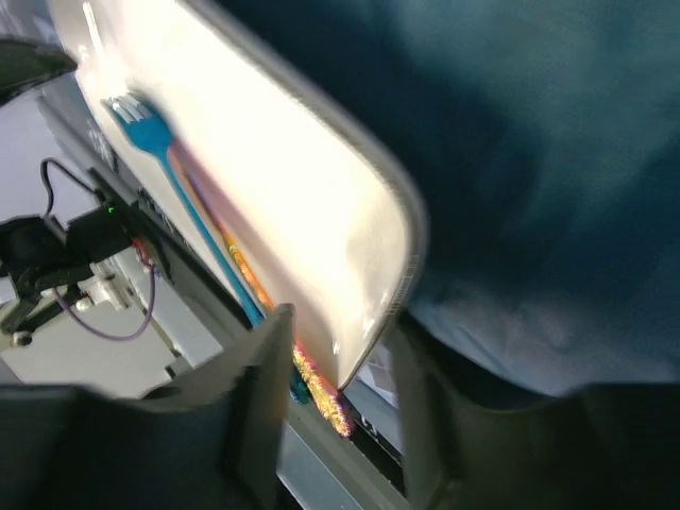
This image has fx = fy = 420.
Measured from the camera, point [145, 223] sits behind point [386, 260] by 37 cm.
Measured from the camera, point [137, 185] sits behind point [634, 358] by 33 cm.
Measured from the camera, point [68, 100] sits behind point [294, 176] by 30 cm.
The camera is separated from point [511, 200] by 11 cm.
